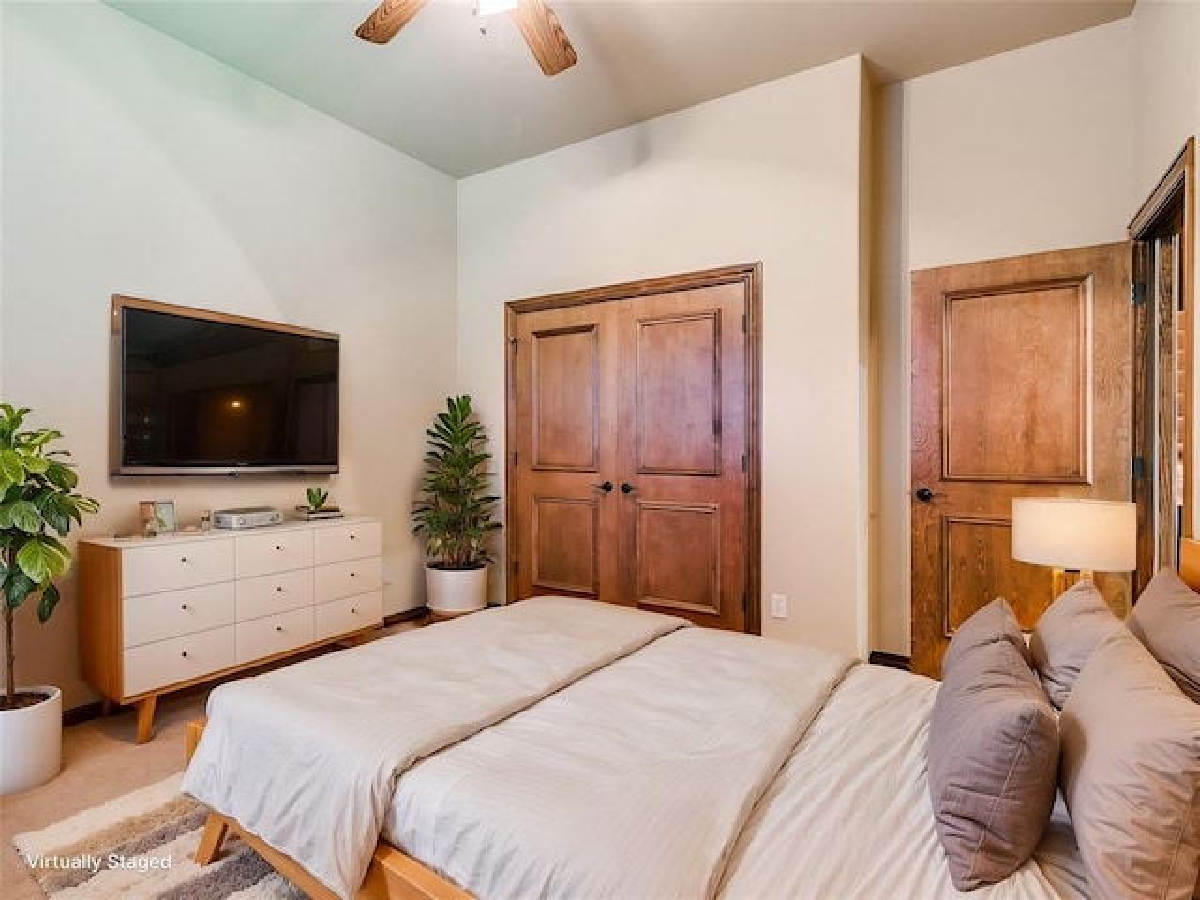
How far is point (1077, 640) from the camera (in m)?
1.480
